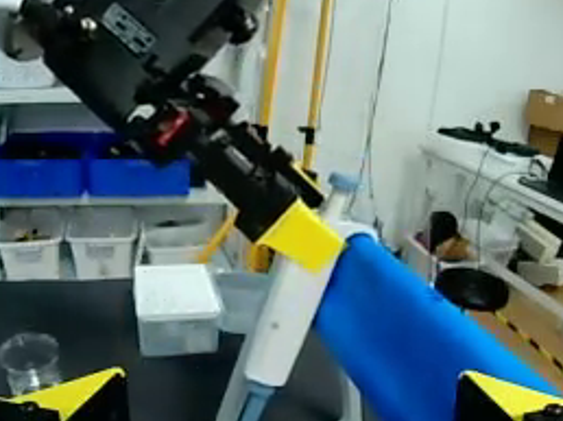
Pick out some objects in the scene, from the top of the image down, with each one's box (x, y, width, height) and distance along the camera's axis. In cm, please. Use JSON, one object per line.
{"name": "blue storage bin", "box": [87, 133, 103, 66], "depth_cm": 169.3}
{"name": "white storage bin", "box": [65, 207, 72, 74], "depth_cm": 185.1}
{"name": "white storage bin", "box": [142, 220, 74, 46], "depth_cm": 208.5}
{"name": "white storage bin", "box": [133, 264, 90, 94], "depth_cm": 54.4}
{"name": "white storage bin", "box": [216, 270, 52, 64], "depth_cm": 68.2}

